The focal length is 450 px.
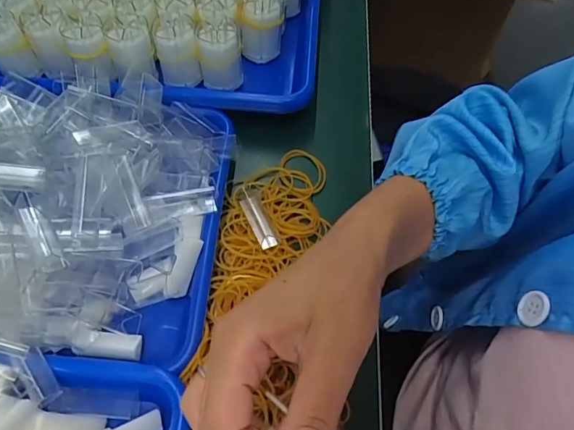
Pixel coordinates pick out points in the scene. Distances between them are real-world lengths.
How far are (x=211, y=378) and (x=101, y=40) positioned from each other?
349mm

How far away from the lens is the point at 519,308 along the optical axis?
268 millimetres

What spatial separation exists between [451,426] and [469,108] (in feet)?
0.740

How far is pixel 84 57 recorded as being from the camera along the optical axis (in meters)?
0.413

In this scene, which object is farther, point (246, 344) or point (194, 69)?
point (194, 69)

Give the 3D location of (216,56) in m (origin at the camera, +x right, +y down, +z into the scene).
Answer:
(-0.066, -0.145, 0.415)

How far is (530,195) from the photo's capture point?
12.47 inches

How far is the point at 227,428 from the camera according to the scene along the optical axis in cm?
17.8

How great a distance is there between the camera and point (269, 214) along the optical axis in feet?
1.249

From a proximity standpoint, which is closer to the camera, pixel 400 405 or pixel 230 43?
pixel 230 43

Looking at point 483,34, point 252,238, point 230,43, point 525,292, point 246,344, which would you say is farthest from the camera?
point 483,34

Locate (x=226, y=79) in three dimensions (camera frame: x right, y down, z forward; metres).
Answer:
(-0.060, -0.133, 0.445)

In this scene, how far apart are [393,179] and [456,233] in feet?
0.184

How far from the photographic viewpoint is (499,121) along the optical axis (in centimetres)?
31.0

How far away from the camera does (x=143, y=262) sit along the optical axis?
32.4 cm

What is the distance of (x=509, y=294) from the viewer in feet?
0.942

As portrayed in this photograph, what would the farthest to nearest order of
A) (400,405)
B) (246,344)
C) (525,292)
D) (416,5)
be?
(416,5)
(400,405)
(525,292)
(246,344)

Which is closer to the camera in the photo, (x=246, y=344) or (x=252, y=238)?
(x=246, y=344)

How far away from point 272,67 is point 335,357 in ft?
1.192

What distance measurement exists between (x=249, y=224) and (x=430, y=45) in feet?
2.699

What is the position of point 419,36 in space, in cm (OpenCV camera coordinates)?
(27.5, -37.4, 97.1)

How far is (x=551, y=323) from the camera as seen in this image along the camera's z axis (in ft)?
0.812

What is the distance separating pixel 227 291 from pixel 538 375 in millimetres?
197
